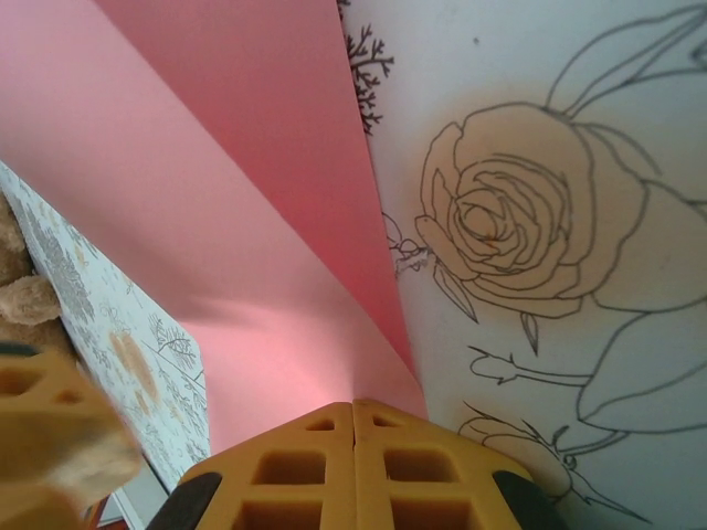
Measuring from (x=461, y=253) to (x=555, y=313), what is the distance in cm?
1.4

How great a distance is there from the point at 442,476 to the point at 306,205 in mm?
50

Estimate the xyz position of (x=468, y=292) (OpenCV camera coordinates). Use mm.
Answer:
(16, 4, 61)

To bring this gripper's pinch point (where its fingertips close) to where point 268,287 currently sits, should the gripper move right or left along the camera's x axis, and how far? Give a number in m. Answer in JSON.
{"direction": "left", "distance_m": 0.018}

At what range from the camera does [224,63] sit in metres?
0.07

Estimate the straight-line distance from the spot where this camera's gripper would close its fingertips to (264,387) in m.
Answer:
0.04

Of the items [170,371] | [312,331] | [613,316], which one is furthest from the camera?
[170,371]

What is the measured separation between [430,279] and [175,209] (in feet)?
0.19

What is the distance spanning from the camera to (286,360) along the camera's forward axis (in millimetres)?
106

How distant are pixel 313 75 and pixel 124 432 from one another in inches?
3.16

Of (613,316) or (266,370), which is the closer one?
(613,316)

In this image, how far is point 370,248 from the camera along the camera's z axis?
0.07 m

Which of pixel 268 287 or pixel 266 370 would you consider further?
pixel 266 370

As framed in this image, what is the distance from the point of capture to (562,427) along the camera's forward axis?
0.06 m

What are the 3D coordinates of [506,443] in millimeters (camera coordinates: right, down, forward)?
(23, 27, 66)

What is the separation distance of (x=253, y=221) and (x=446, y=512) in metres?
0.06

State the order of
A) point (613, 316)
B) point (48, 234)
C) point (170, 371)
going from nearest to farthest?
point (613, 316)
point (170, 371)
point (48, 234)

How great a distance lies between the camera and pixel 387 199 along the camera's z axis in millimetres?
66

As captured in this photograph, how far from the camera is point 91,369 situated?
1.434 ft

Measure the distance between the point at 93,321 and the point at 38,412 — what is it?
0.26 meters

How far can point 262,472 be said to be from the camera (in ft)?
0.23

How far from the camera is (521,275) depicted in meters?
0.05

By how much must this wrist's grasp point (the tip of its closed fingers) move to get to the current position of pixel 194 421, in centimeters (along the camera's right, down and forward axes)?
(-7.6, 4.0, 11.0)

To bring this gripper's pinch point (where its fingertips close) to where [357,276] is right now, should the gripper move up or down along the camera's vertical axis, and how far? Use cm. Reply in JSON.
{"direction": "up", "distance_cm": 3.2}

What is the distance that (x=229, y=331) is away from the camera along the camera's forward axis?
0.12 meters

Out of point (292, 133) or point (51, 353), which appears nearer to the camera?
point (292, 133)

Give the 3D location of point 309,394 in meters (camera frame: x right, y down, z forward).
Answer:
(-0.011, 0.032, 0.105)
